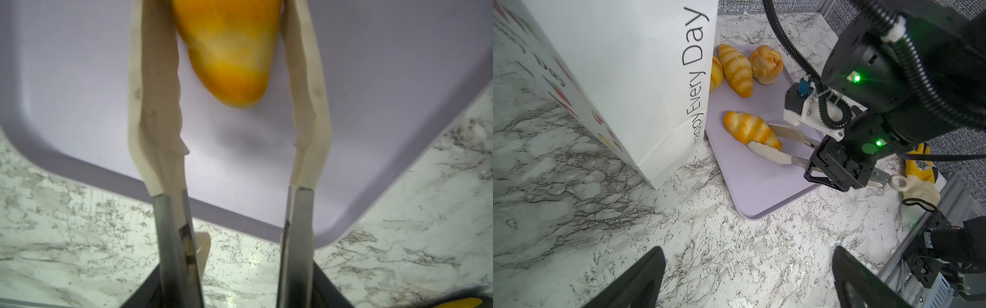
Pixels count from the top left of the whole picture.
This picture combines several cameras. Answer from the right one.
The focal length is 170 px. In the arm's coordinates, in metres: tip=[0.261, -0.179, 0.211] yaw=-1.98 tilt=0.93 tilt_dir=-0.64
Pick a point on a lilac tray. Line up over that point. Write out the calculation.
Lilac tray: pixel (759, 192)
Where the gripper would land: (706, 246)
Gap right in the picture ≈ 0.090 m
Gap up in the picture ≈ 0.088 m
Picture right, in the arm's axes = (cos(yaw), sin(yaw)) = (cos(-1.98), sin(-1.98)) = (-0.398, -0.917)
Picture up, in the arm's axes = (-sin(yaw), cos(yaw)) = (0.917, -0.398)
Move = gap right * picture right + gap up * picture up = 0.090 * (-0.398, -0.917) + 0.088 * (0.917, -0.398) = (0.045, -0.118) m
New position = tip + move = (0.261, -0.179) + (0.045, -0.118) = (0.306, -0.297) m
Length of the move = sqrt(0.045^2 + (-0.118)^2) = 0.126 m
Lined up already (within 0.02 m)? 0.126 >= 0.02, so no
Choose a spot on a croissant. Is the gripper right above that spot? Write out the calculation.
Croissant: pixel (749, 130)
Where the gripper would land: (706, 246)
Gap right in the picture ≈ 0.061 m
Gap up in the picture ≈ 0.192 m
Picture right, in the arm's axes = (cos(yaw), sin(yaw)) = (cos(-1.98), sin(-1.98)) = (-0.398, -0.917)
Picture up, in the arm's axes = (-sin(yaw), cos(yaw)) = (0.917, -0.398)
Move = gap right * picture right + gap up * picture up = 0.061 * (-0.398, -0.917) + 0.192 * (0.917, -0.398) = (0.152, -0.132) m
New position = tip + move = (0.261, -0.179) + (0.152, -0.132) = (0.413, -0.311) m
Length of the move = sqrt(0.152^2 + (-0.132)^2) = 0.201 m
Lined up (within 0.02 m)? 0.201 >= 0.02, so no
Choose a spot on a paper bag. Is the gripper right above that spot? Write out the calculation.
Paper bag: pixel (627, 67)
Where the gripper would land: (706, 246)
Gap right in the picture ≈ -0.078 m
Gap up in the picture ≈ 0.098 m
Picture right, in the arm's axes = (cos(yaw), sin(yaw)) = (cos(-1.98), sin(-1.98)) = (-0.398, -0.917)
Picture up, in the arm's axes = (-sin(yaw), cos(yaw)) = (0.917, -0.398)
Move = gap right * picture right + gap up * picture up = -0.078 * (-0.398, -0.917) + 0.098 * (0.917, -0.398) = (0.121, 0.033) m
New position = tip + move = (0.261, -0.179) + (0.121, 0.033) = (0.382, -0.146) m
Length of the move = sqrt(0.121^2 + 0.033^2) = 0.125 m
Lined up (within 0.02 m)? 0.125 >= 0.02, so no
